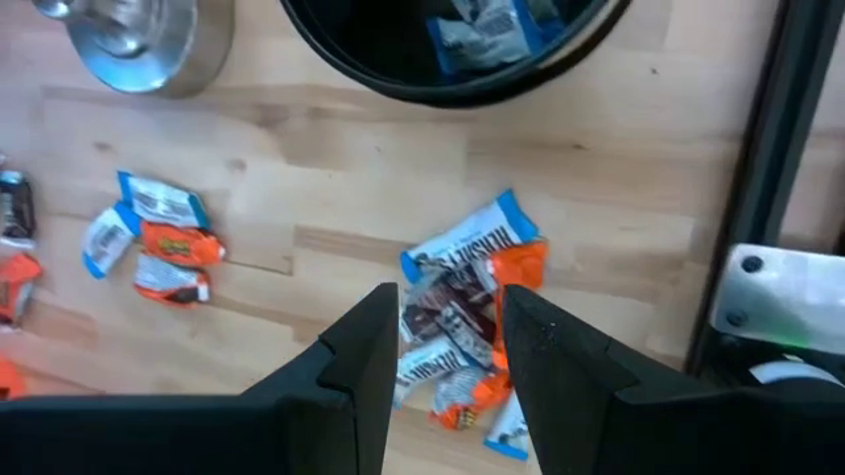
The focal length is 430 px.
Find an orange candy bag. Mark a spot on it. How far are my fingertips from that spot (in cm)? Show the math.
Where the fingertips would meet: at (463, 308), depth ≈ 10.9 cm
Orange candy bag: at (186, 246), depth ≈ 35.1 cm
Forward = object depth - fingertip depth = 35.1 - 10.9 = 24.2 cm
Right of the fingertips ≈ -20.3 cm
Down from the fingertips ≈ -1.0 cm
Straight-line distance = sqrt(forward^2 + right^2 + down^2) = sqrt(24.2^2 + (-20.3)^2 + (-1.0)^2) = 31.6 cm
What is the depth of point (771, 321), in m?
0.225
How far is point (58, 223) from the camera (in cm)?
41.7
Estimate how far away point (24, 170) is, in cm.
41.7
